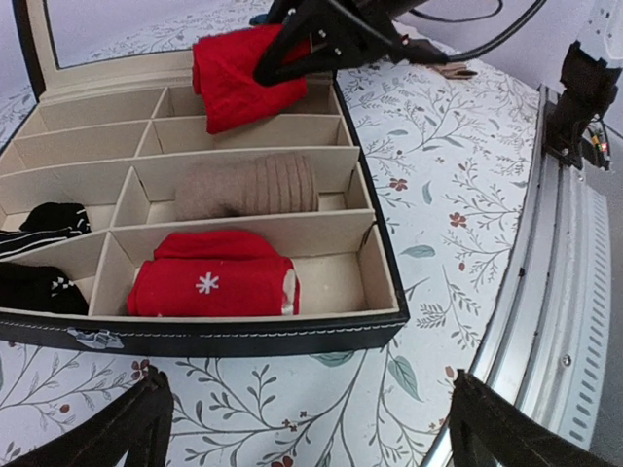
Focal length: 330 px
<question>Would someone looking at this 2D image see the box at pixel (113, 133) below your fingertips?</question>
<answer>no</answer>
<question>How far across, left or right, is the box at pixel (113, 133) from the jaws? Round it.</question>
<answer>left 7 inches</answer>
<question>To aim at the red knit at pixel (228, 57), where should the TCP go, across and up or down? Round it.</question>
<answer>left 2 inches, then up 4 inches</answer>
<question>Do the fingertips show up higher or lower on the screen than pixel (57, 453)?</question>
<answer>higher</answer>
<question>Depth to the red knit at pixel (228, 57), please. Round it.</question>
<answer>approximately 8 inches</answer>
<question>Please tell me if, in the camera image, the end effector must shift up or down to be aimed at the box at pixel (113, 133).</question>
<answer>up</answer>
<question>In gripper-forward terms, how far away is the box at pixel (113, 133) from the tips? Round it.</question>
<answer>approximately 8 inches</answer>
